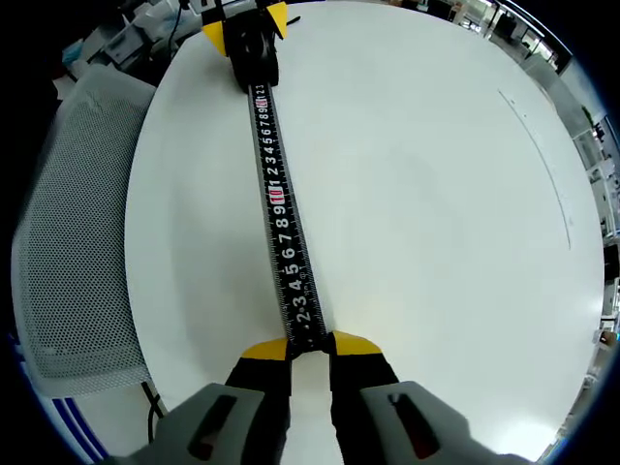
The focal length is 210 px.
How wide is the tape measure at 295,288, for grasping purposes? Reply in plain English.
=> The breadth of the tape measure at 295,288 is about 21mm.
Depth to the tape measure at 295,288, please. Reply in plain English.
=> Seen from the camera, the tape measure at 295,288 lies at a depth of 119mm.
